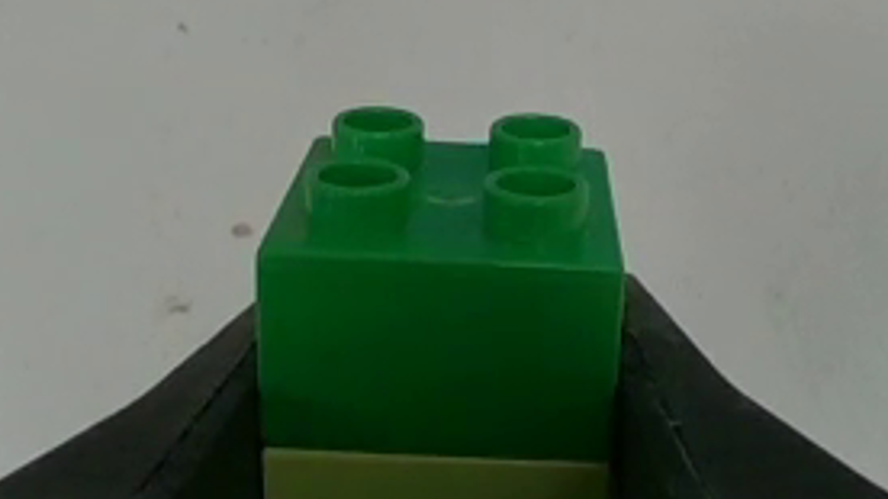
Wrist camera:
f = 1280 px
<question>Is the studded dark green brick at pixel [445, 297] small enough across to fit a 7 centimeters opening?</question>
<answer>Yes.</answer>
